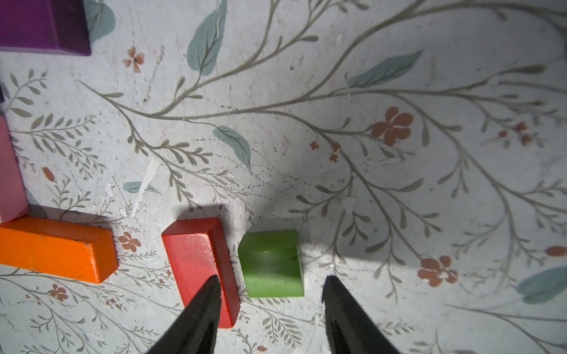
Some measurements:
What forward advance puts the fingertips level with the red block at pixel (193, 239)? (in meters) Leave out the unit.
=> 0.015
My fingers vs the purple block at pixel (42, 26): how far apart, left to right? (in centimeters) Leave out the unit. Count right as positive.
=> -10.1
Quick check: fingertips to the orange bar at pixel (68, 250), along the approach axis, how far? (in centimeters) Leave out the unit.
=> 2.4
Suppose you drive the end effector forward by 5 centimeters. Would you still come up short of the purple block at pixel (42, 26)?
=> no
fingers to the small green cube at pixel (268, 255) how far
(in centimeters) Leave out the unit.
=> 1.4
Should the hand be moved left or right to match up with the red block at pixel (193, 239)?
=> left
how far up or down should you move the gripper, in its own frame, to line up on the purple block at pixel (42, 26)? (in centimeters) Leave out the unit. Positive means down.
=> -10.3
